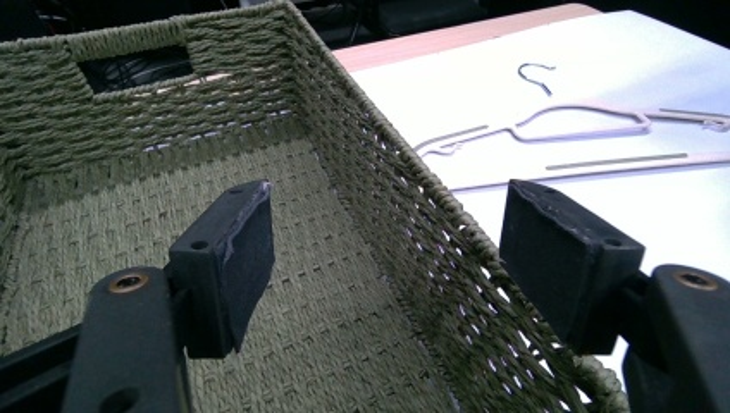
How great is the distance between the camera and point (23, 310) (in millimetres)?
247

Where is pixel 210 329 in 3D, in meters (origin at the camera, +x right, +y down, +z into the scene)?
(-0.031, 0.025, 0.074)

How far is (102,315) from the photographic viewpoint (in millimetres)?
61

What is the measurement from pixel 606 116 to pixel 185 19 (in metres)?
0.438

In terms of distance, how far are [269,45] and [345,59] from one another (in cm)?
22.4

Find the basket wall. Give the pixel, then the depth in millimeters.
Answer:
[405,224], 219 millimeters

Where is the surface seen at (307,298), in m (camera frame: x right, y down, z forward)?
(-0.040, 0.063, 0.258)

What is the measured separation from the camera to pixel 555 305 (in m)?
0.084

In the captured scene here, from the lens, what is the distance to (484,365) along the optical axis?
0.180 meters

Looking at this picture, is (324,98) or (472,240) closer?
(472,240)

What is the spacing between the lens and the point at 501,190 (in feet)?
1.114

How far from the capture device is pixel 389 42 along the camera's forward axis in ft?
1.918

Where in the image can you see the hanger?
(586, 121)

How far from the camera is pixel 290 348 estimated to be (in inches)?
9.27

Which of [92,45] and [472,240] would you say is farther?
[92,45]

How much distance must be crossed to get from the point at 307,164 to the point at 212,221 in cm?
27.0

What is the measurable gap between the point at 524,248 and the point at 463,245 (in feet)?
0.242

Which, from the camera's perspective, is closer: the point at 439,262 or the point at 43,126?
the point at 439,262

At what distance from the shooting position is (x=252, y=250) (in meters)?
0.089
